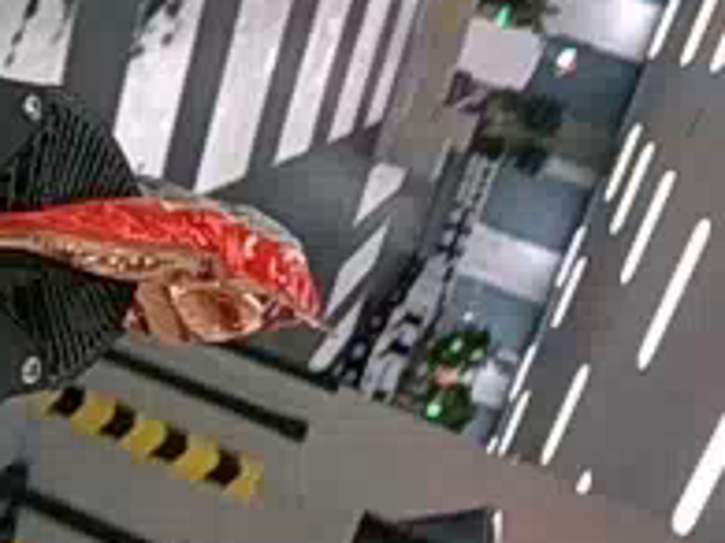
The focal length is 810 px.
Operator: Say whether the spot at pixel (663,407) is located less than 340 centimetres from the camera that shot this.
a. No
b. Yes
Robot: a
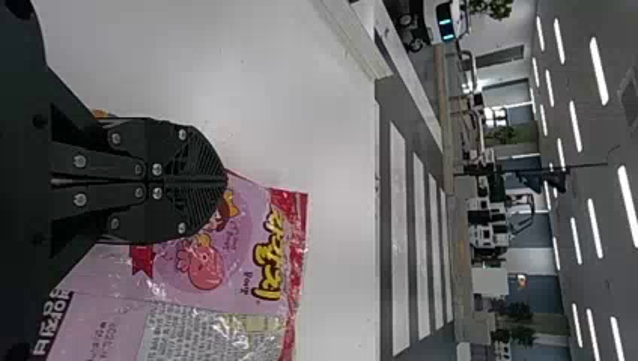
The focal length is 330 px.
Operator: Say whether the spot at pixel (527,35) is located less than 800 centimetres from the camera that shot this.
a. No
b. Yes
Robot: a
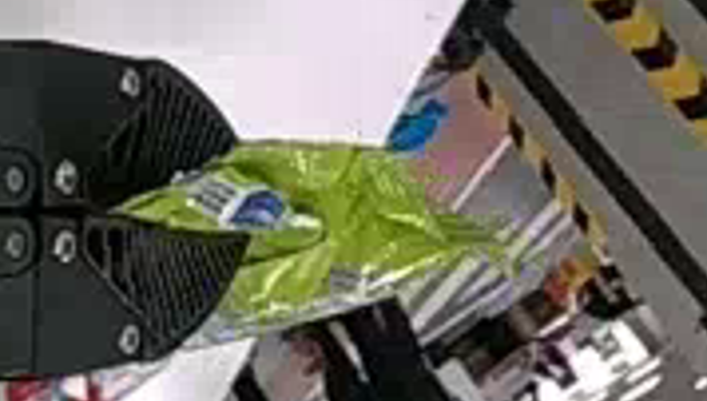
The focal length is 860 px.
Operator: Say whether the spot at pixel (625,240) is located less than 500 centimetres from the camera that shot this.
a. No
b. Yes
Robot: b
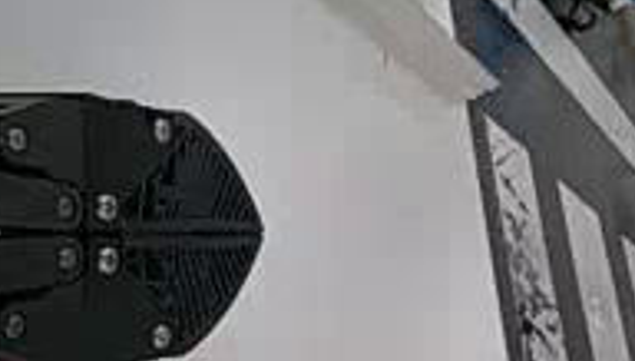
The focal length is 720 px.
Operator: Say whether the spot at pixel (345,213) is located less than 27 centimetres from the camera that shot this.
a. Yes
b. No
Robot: b
